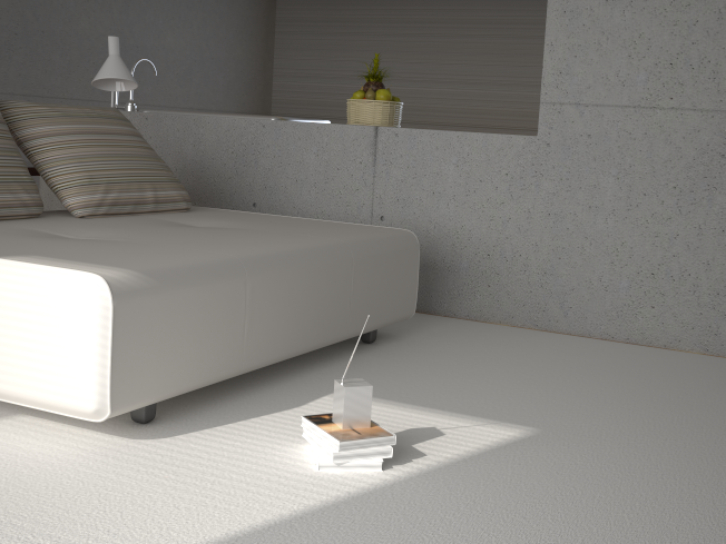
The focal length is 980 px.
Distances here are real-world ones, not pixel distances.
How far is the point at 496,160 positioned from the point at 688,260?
1.12 metres

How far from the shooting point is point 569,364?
14.4 ft

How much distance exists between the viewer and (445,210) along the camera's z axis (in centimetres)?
533

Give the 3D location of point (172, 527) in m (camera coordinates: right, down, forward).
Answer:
(-0.46, 0.62, 2.43)

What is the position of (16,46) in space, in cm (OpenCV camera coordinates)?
(-261, -170, 750)

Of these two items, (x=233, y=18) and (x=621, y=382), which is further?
(x=233, y=18)

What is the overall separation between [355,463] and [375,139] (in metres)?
2.92

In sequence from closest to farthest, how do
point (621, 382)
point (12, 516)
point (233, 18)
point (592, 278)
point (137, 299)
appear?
point (12, 516)
point (137, 299)
point (621, 382)
point (592, 278)
point (233, 18)

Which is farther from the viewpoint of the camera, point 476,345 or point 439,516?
point 476,345

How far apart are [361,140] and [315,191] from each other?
1.37ft

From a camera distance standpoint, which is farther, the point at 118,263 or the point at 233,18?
the point at 233,18

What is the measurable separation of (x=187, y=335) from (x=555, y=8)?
110 inches

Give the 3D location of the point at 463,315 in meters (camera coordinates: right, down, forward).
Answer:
(0.55, 0.24, 5.35)

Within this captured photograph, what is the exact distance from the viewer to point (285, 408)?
3477 millimetres

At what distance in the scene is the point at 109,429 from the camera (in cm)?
315

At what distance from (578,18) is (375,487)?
3.03 meters

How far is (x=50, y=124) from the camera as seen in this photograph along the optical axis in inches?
179

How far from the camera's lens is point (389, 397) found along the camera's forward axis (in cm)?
369

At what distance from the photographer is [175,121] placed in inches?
241

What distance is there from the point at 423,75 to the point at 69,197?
5.89 m

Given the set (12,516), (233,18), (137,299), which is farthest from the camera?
(233,18)

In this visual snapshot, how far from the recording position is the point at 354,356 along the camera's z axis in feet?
14.2

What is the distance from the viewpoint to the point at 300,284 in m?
3.79
